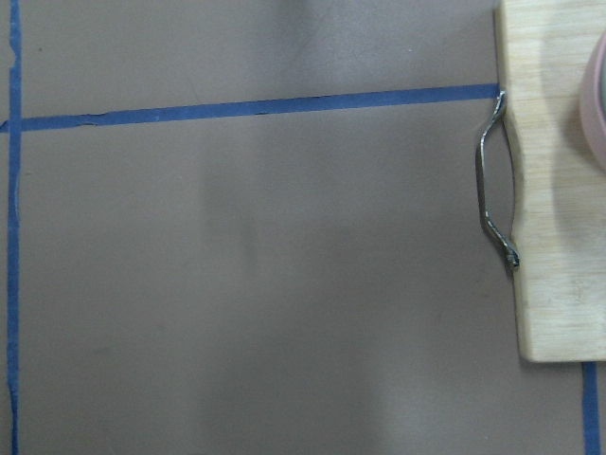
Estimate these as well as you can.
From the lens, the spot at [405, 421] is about 29.1 cm away.
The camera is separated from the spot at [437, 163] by 29.7 cm.
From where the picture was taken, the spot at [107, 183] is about 32.3 cm away.
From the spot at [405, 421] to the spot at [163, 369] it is 17.1 cm.
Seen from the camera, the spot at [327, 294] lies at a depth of 30.1 cm.
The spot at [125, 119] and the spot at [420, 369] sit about 27.4 cm from each other.
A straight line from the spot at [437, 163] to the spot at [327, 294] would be 11.7 cm long.
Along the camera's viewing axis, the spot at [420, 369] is 29.1 cm out.
